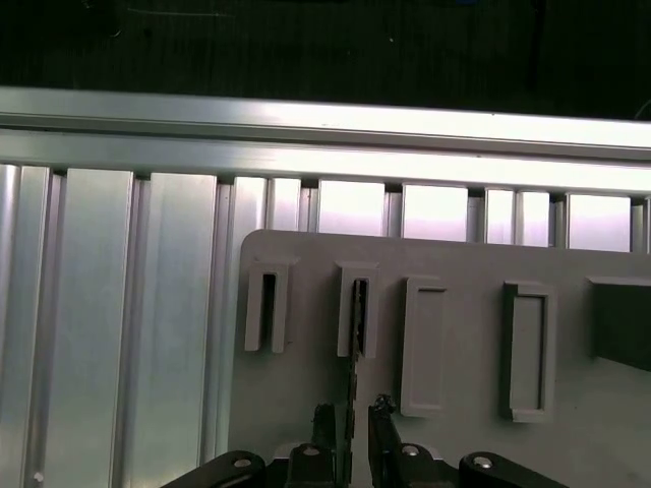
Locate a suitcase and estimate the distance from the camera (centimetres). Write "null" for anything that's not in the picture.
null
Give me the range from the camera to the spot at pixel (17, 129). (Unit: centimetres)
18.8
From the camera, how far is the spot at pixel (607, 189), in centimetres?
19.1
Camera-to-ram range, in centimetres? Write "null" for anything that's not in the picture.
15.9
